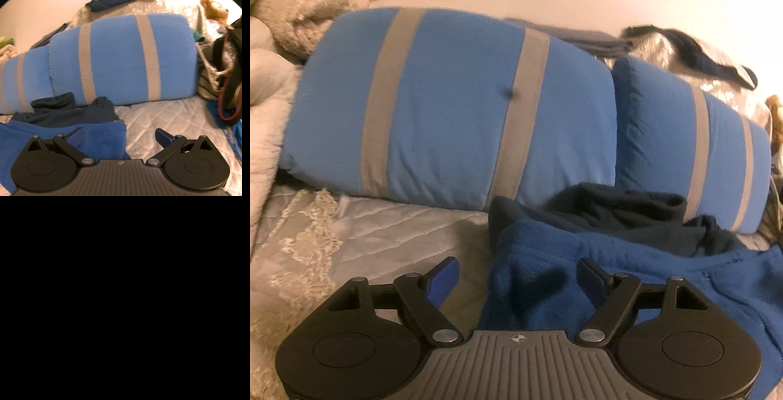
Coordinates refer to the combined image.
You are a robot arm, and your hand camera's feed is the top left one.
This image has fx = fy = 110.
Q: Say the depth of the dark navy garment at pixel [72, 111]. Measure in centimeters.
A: 35.6
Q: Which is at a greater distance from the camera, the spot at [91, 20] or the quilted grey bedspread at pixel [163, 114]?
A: spot at [91, 20]
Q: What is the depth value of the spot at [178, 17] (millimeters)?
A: 281
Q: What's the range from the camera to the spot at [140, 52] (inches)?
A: 13.1
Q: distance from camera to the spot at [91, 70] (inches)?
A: 14.5
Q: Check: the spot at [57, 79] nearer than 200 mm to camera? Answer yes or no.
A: No.
